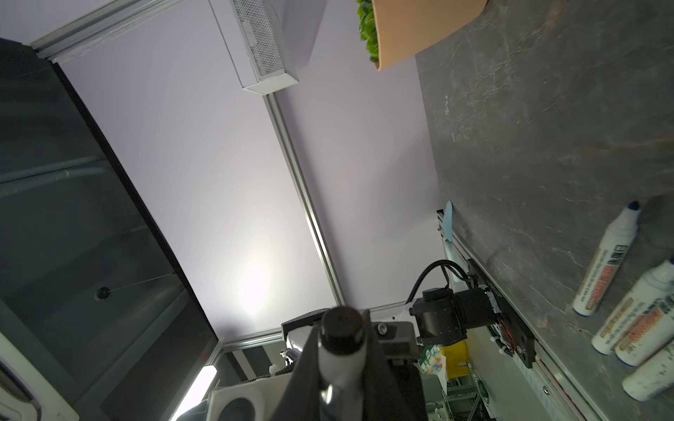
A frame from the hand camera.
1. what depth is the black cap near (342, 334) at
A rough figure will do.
0.06 metres
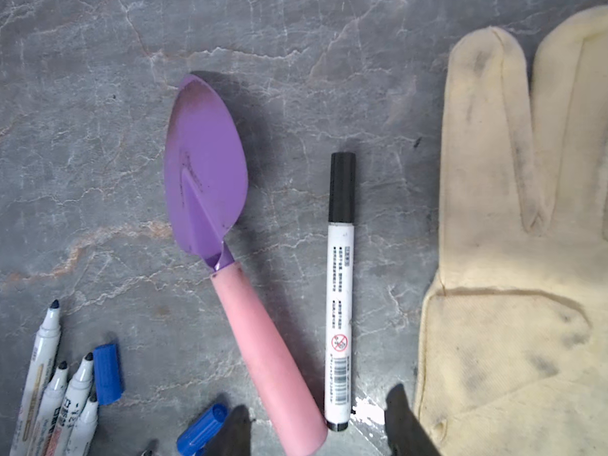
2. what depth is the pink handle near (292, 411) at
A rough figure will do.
0.17 metres
